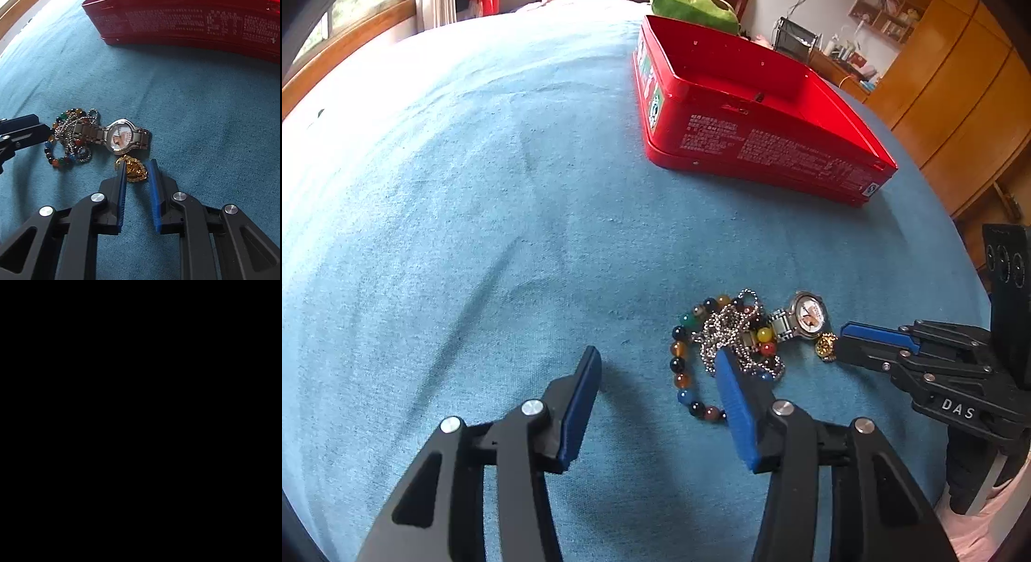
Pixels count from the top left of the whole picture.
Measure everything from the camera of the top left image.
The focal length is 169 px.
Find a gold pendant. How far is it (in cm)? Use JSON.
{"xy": [134, 168], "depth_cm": 12.6}
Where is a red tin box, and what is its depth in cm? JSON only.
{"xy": [205, 16], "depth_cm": 11.9}
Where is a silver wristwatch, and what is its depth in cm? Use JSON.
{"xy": [123, 137], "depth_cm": 13.9}
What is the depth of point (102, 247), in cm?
10.9
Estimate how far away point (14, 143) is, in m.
0.12
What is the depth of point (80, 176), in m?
0.14
